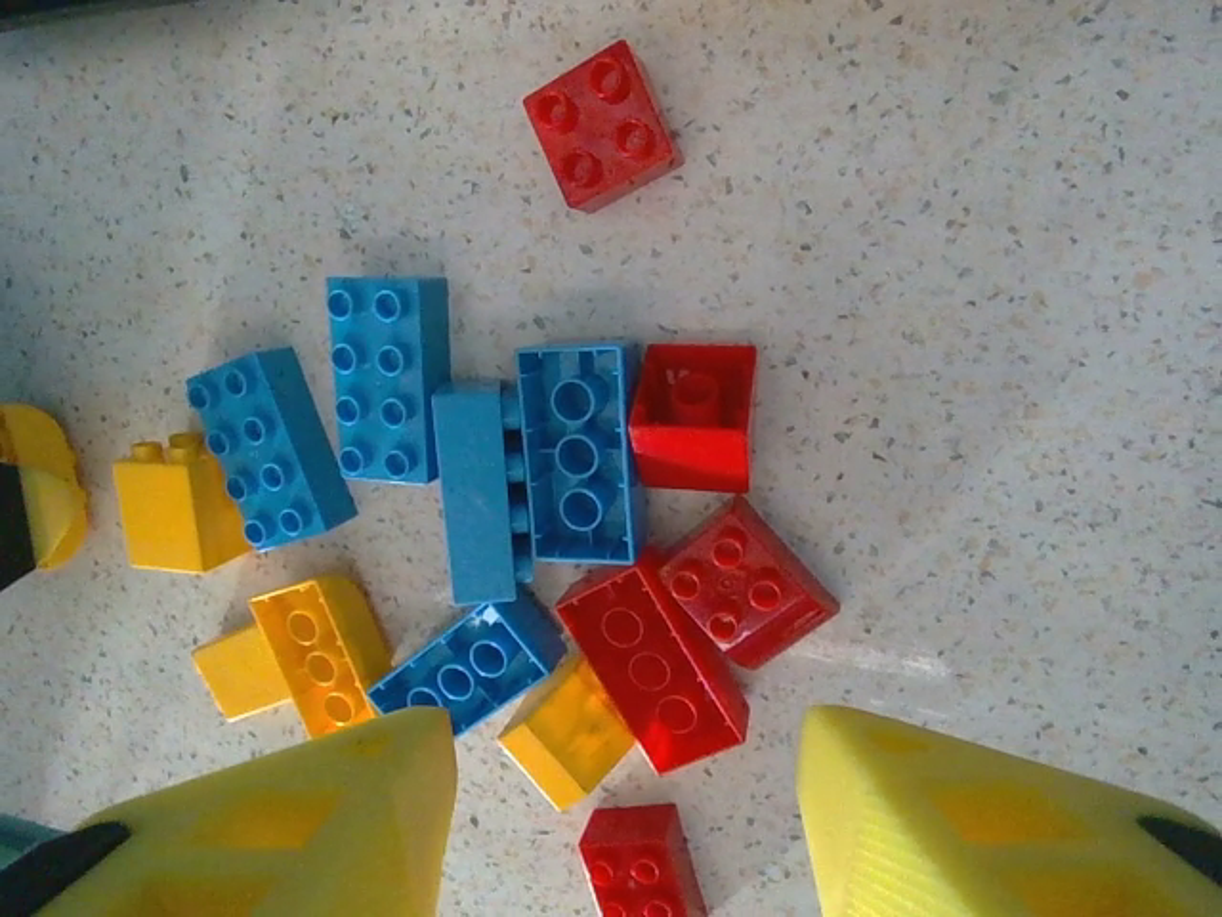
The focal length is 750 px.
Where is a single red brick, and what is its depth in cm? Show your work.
Location: (600, 125)
Edge pixels: (571, 70), (631, 190)
Size in pixels = √((631 − 571)² + (190 − 70)²) = 134 px
Real size ≈ 3.4 cm
Distance from the camera = focal length × real size ÷ size in pixels = 750 × 3.4 ÷ 134 = 19.0 cm
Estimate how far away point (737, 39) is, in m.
0.199
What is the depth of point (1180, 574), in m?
0.203
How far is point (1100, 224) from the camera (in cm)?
18.8
